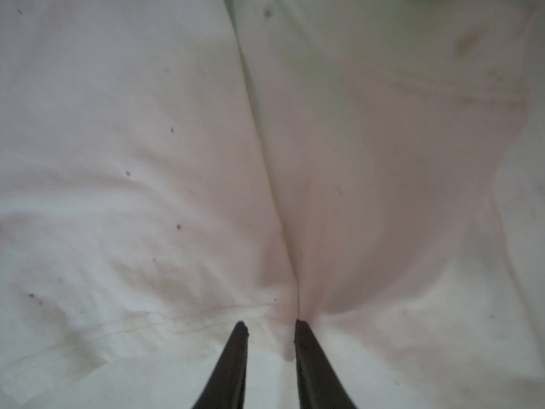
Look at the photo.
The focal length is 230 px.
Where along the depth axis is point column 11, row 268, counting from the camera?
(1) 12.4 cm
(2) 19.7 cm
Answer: 1
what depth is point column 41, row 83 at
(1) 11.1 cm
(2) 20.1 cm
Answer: 1
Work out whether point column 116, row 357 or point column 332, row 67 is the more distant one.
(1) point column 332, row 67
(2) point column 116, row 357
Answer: 2
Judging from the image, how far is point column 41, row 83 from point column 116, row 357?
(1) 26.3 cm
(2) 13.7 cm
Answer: 2
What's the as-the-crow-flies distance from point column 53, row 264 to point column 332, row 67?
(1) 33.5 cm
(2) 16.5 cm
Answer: 2
